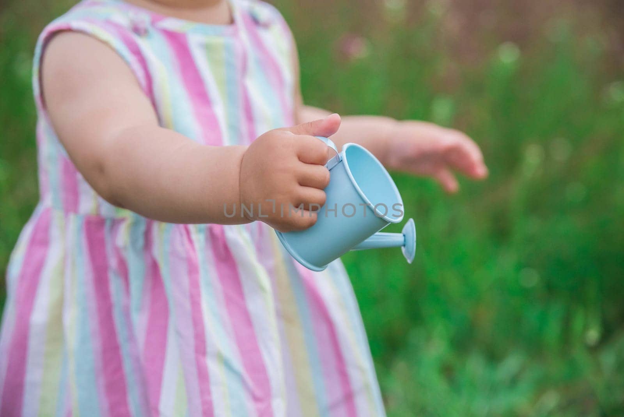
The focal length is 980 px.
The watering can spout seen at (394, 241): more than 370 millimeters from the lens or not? yes
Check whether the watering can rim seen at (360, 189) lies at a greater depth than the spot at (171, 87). no
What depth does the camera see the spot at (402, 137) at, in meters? 0.74 meters
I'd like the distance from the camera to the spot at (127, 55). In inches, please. 24 inches
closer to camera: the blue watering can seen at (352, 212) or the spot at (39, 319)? the blue watering can seen at (352, 212)
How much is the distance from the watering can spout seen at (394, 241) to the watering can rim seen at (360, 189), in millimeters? 67 millimeters
